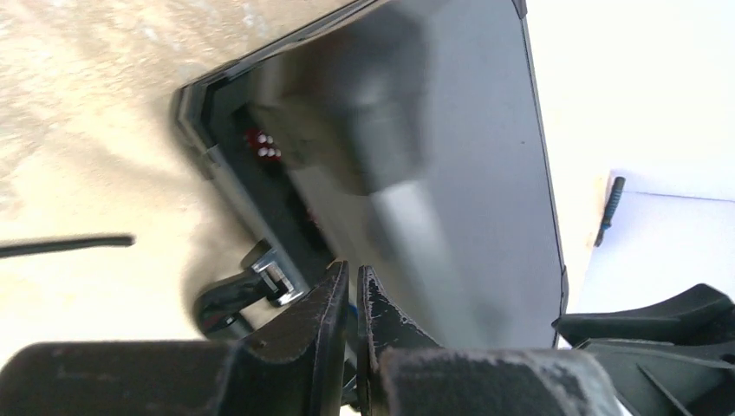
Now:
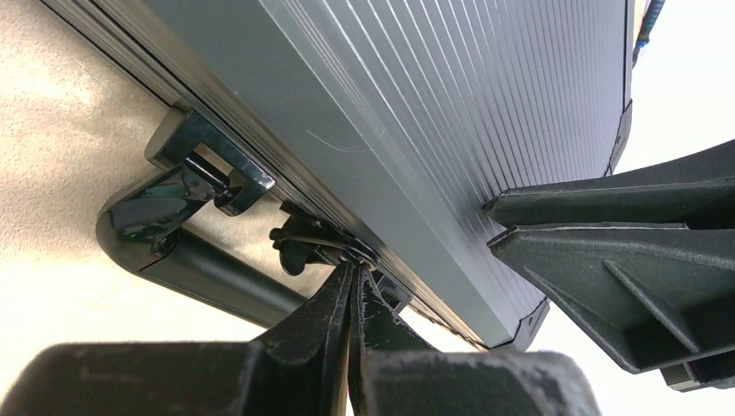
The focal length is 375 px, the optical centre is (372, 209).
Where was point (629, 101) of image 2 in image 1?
[564, 267]
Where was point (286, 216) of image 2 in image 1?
hidden
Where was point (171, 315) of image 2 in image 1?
hidden
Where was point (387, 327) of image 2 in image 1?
on the gripper
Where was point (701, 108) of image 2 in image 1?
[657, 287]
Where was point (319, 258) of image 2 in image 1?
hidden
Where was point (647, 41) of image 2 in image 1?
[609, 225]
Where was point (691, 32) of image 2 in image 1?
[643, 224]
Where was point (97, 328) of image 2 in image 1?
hidden
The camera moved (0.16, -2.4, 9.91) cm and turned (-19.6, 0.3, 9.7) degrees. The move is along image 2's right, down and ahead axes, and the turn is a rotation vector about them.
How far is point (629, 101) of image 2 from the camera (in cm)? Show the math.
Match in image 1: (564, 267)
Lens distortion: small
With the camera's turn undone = (564, 267) rotated by (19.6, -0.3, -9.7) degrees = (562, 104)
Parallax in x = 562 - 629 = -67 px
Pixels from centre = 562 - 372 = 190 px
Depth = (focal length * move right - pixels from centre * move ahead) / parallax = (375 * 0.16 - 190 * 9.91) / (-67) = (60 - 1882.9) / (-67) = -1822.9 / (-67) = 27.2 cm
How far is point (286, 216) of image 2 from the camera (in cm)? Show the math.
Match in image 1: hidden, so can't triangulate
Estimated depth ~ 19.3 cm
